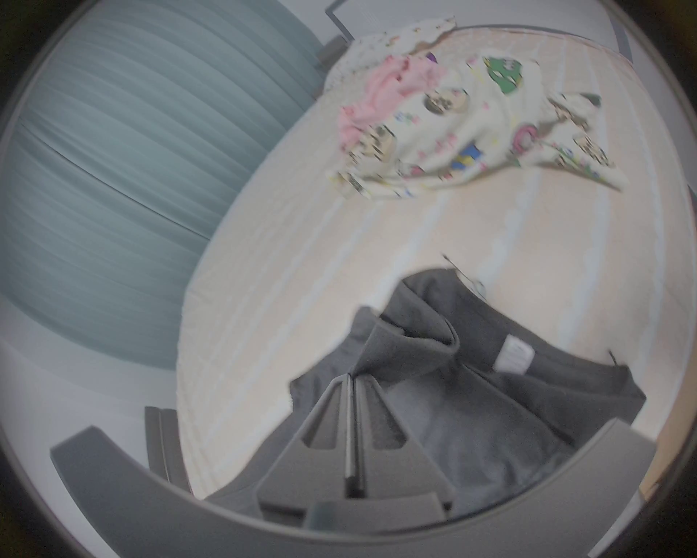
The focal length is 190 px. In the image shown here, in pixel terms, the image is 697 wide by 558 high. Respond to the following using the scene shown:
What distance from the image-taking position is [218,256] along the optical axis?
66.6 centimetres

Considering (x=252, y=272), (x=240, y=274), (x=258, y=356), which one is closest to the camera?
(x=258, y=356)

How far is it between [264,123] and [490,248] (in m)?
1.532

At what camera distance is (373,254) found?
0.684 ft

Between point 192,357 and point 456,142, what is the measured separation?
2.769 ft

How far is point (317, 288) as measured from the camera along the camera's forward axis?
0.797ft

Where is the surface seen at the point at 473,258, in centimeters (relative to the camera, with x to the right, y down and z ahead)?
(10.8, -1.8, 14.4)

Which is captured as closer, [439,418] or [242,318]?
[439,418]

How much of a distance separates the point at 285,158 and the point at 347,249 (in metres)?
0.603

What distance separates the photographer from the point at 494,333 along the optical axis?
0.373 feet

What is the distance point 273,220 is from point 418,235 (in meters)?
0.356

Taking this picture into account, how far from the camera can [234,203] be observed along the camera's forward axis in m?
0.893

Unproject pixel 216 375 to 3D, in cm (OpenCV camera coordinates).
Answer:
(-29.8, 21.7, 34.3)

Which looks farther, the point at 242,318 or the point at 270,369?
the point at 242,318

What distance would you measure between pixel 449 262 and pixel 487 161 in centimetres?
10.6

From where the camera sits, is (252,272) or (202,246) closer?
(252,272)

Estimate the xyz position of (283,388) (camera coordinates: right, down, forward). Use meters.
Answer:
(-0.084, 0.142, 0.217)

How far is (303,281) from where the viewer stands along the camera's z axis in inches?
10.45

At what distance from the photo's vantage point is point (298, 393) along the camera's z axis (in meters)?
0.188

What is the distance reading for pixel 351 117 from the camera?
0.743 feet

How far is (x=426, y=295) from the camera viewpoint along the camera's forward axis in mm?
145

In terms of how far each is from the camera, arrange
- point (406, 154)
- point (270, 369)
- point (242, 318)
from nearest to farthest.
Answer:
point (406, 154) < point (270, 369) < point (242, 318)

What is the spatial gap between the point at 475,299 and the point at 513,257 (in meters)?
0.049
